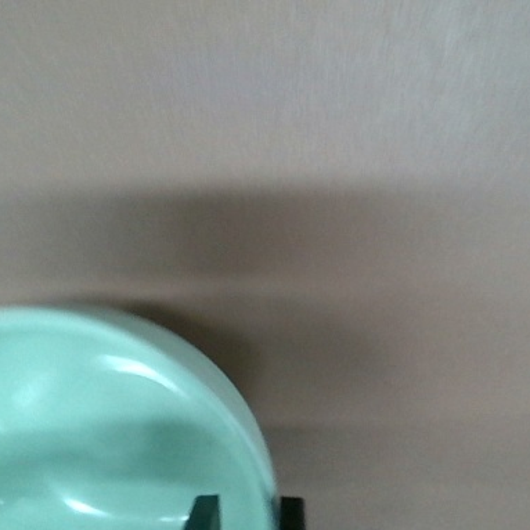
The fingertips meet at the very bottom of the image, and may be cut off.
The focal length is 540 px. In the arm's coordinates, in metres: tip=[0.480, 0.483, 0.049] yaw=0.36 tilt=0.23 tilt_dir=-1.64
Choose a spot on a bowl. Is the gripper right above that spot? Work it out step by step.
Bowl: at (49, 458)
Where the gripper would land: (271, 442)
Gap right in the image ≈ -0.085 m
Gap up in the image ≈ -0.002 m
Image right, in the arm's axes = (cos(yaw), sin(yaw)) = (cos(0.36), sin(0.36)) = (0.936, 0.352)
Image up, in the arm's axes = (-sin(yaw), cos(yaw)) = (-0.352, 0.936)
Move = gap right × image right + gap up × image up = -0.085 × (0.936, 0.352) + (-0.002) × (-0.352, 0.936) = (-0.079, -0.032) m
Goal = tip + move = (0.480, 0.483) + (-0.079, -0.032) = (0.401, 0.451) m
Length of the move = √((-0.079)² + (-0.032)²) = 0.085 m
Lined up (within 0.02 m)? 0.085 ≥ 0.02, so no
